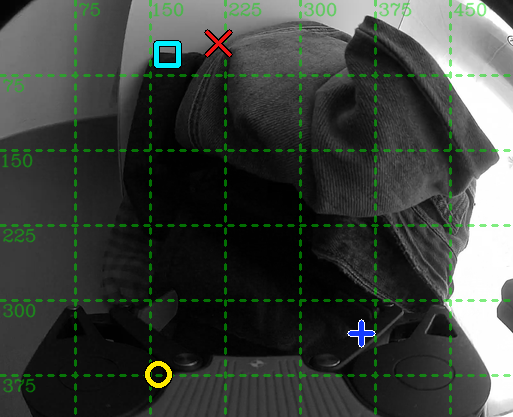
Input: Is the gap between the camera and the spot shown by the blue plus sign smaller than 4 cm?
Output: No.
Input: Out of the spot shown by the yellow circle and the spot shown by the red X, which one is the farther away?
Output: The spot shown by the red X is the more distant one.
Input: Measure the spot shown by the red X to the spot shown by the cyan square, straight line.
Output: 4.1 cm
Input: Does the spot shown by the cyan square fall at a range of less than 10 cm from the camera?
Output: No.
